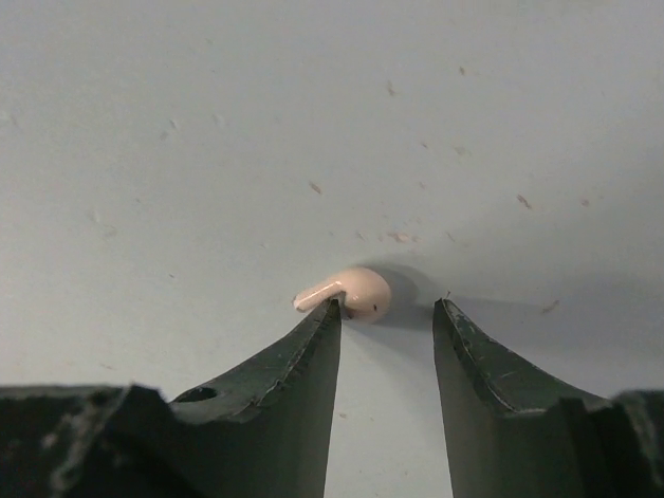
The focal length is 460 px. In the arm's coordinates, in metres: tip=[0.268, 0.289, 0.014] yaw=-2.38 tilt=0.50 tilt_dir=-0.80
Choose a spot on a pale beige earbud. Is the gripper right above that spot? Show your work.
Pale beige earbud: at (356, 284)
Going straight down, the gripper lands at: (386, 306)
Error right in the image ≈ -0.010 m
Error up in the image ≈ 0.008 m
Image right, in the arm's axes = (cos(yaw), sin(yaw)) = (cos(-2.38), sin(-2.38)) = (-0.724, -0.690)
Image up, in the arm's axes = (-sin(yaw), cos(yaw)) = (0.690, -0.724)
Move = error right × image right + error up × image up = -0.010 × (-0.724, -0.690) + 0.008 × (0.690, -0.724) = (0.013, 0.001) m
New position = tip + move = (0.268, 0.289) + (0.013, 0.001) = (0.281, 0.290) m
Length of the move = √(0.013² + 0.001²) = 0.013 m
Lined up (within 0.02 m)? 0.013 < 0.02, so yes
